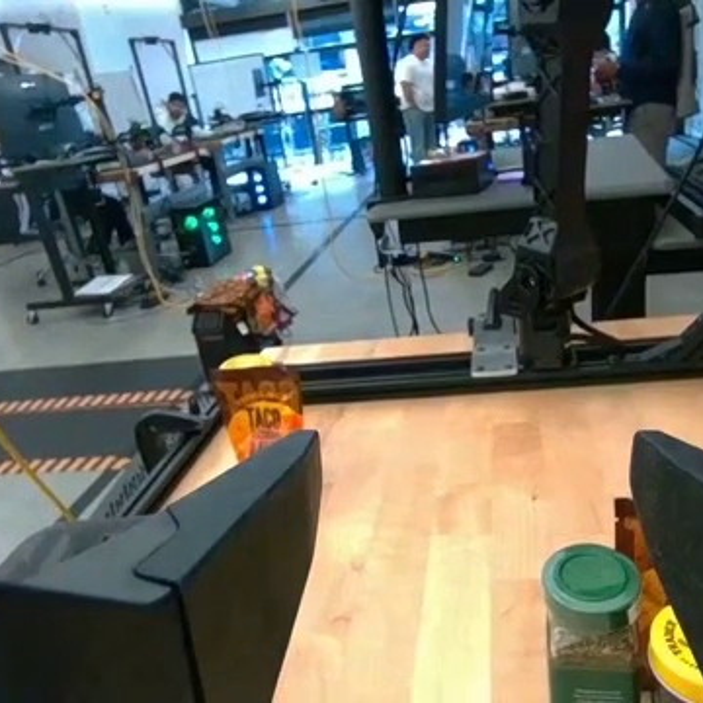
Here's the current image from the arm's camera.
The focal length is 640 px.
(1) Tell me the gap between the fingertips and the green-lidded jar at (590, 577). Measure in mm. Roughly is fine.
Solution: about 211 mm
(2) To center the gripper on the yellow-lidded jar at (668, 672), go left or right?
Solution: right
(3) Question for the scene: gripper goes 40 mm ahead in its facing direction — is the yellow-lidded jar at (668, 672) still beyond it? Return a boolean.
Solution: true
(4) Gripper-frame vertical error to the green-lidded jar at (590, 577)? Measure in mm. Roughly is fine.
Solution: down 139 mm
